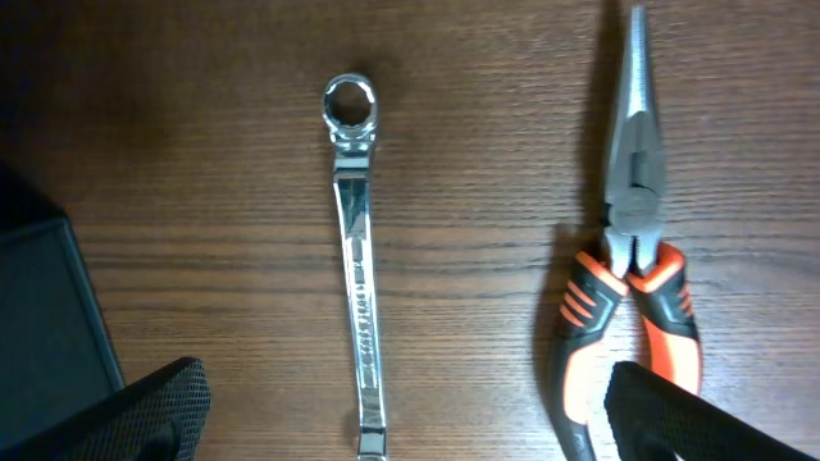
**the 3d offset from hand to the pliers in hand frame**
Shift 7.8 cm right, 0.3 cm up and 4.9 cm forward.

